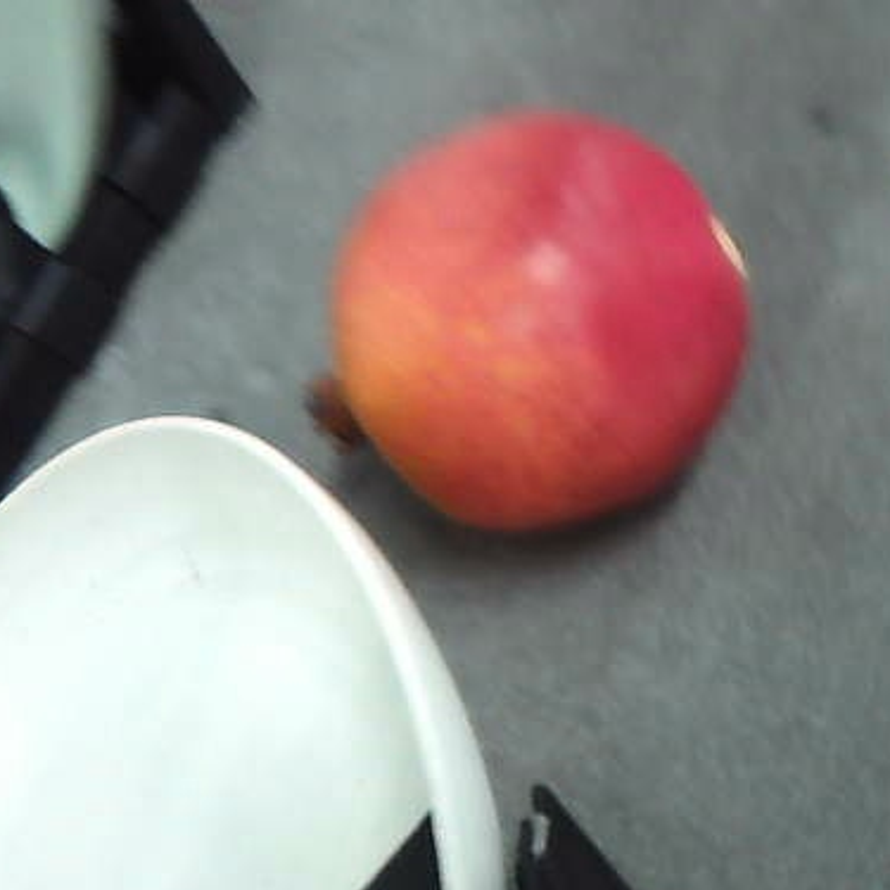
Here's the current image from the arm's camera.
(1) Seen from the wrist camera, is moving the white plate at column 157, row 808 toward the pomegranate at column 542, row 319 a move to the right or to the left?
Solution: right
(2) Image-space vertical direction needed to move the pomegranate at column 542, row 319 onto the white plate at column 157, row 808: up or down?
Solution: down
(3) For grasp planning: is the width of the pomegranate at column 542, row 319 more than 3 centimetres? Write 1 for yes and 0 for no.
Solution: 1
